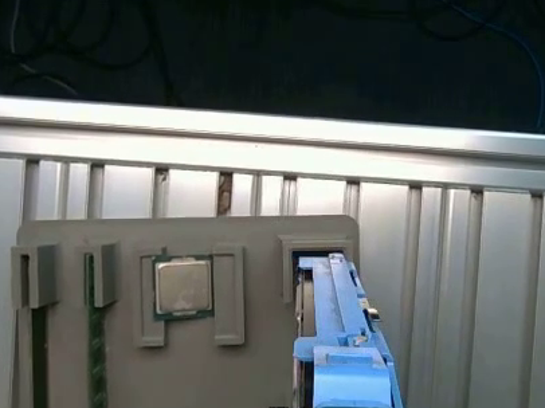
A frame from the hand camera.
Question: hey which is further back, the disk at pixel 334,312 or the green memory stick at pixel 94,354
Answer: the green memory stick

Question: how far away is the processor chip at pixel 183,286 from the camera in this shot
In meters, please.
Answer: 0.317 meters

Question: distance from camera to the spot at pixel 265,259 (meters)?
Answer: 0.324 meters

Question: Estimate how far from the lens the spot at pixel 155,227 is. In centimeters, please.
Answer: 32.8 centimeters

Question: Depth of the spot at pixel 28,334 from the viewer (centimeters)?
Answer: 32.3 centimeters

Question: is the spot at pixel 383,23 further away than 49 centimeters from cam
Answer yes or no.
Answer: yes

